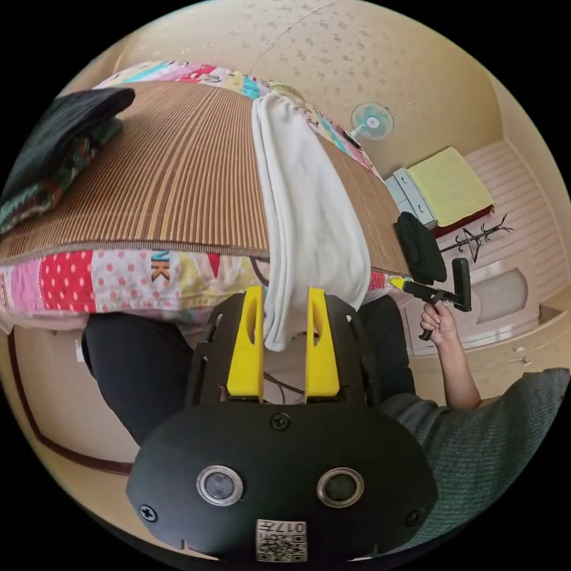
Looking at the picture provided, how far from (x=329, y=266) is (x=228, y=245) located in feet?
0.588

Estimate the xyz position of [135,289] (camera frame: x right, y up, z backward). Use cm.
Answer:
(-17.5, 0.2, -14.7)

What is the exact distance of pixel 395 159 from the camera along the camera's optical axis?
135.1cm

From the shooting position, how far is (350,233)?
360 millimetres

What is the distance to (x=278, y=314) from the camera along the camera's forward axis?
258mm

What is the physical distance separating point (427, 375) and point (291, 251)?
148.2 cm

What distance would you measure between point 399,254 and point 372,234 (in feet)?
0.920

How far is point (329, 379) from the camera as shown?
66 mm

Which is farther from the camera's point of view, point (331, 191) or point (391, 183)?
point (391, 183)

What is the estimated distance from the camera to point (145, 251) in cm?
14.9

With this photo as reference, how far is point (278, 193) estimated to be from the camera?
0.863 feet

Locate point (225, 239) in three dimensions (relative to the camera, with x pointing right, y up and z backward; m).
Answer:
(-0.084, 0.070, -0.215)

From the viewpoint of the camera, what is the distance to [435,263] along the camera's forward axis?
0.624 meters

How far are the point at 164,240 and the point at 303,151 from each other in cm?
42.8

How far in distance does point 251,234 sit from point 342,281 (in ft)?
0.639

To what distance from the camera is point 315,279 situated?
0.281 m

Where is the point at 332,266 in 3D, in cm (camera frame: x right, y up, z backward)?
(8.5, 4.7, -30.5)

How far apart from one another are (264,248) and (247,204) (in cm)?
8.4

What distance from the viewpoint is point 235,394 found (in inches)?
2.33

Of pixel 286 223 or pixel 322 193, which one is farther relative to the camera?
pixel 322 193

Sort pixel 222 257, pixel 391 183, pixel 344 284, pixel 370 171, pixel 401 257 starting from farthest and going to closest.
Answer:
1. pixel 391 183
2. pixel 370 171
3. pixel 401 257
4. pixel 344 284
5. pixel 222 257

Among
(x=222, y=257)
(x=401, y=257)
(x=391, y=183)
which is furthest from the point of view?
(x=391, y=183)

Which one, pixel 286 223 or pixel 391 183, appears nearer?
pixel 286 223
